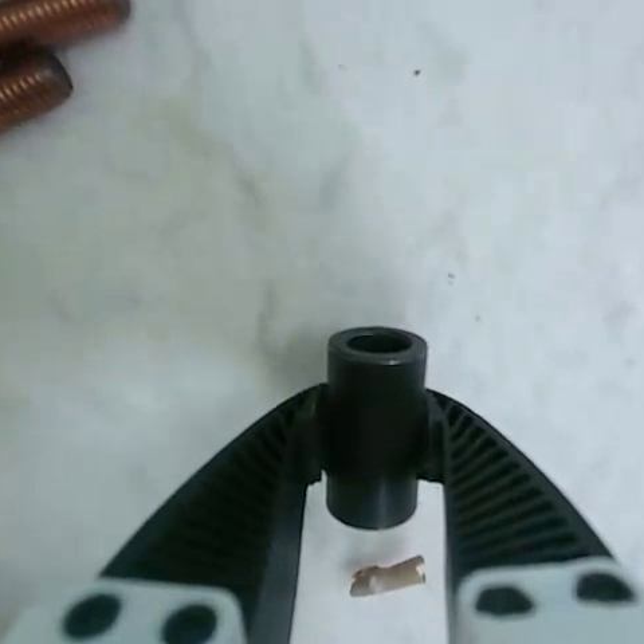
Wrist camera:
Question: What's the range from the camera to the upright black sleeve at (377, 369) (centimeters)?
Answer: 11.0

Question: Quick question, how long is the upright black sleeve at (377, 369) (centimeters)?
Answer: 4.1

Question: I'm about to grab the upright black sleeve at (377, 369). How wide is it (centimeters)?
Answer: 2.1

